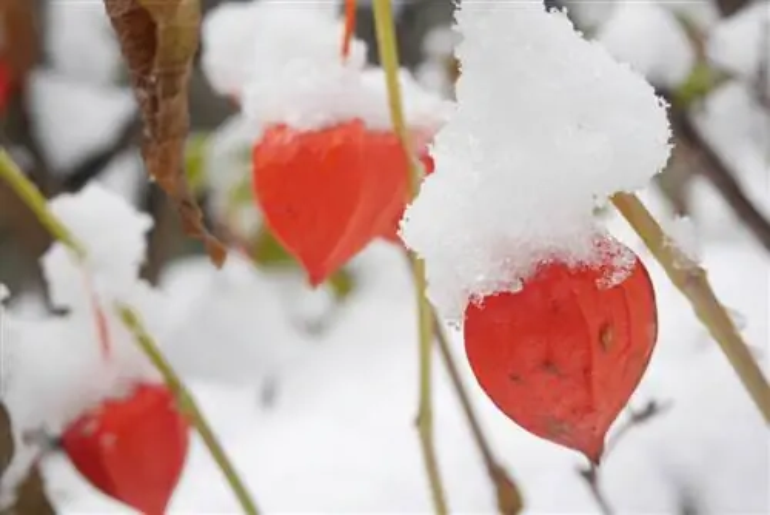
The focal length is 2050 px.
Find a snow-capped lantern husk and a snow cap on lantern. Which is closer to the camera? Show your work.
Snow-capped lantern husk: at (565, 349), depth ≈ 47.6 cm
Snow cap on lantern: at (99, 242), depth ≈ 62.9 cm
Compare the depths: 47.6 < 62.9
Closer to the camera: snow-capped lantern husk
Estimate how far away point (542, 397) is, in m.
0.478
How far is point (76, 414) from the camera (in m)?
0.616
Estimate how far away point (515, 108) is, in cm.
47.5
